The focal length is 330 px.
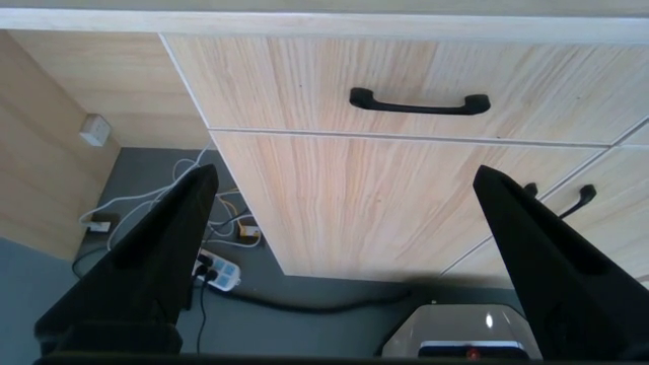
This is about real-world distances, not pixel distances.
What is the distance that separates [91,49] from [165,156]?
412 millimetres

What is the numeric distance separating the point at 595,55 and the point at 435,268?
64.1 cm

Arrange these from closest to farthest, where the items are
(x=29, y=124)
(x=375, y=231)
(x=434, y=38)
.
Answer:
(x=434, y=38) < (x=375, y=231) < (x=29, y=124)

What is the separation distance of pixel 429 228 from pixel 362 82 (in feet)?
1.23

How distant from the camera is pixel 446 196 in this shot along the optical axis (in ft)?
1.58

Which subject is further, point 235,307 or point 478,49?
point 235,307

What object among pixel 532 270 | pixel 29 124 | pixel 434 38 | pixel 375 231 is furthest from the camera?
pixel 29 124

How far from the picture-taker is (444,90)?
30.2cm

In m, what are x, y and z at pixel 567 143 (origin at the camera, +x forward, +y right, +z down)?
(0.359, 0.266, -0.047)

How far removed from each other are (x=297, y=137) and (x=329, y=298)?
703 mm

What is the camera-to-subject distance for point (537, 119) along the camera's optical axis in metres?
0.33

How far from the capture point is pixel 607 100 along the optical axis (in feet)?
0.99

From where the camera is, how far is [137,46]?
796 mm

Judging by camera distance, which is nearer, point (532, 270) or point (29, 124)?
point (532, 270)

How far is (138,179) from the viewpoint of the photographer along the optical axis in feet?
3.65

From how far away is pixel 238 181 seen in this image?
47.4 centimetres

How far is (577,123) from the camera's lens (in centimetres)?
33.0

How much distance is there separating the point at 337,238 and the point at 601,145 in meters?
0.44

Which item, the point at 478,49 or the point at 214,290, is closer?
the point at 478,49

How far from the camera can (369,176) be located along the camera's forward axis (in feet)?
1.46

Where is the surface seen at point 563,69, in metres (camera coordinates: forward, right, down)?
(0.274, 0.199, -0.097)

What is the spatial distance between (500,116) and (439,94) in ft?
0.24

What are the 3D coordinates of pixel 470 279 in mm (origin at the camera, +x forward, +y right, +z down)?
(892, 396, 249)
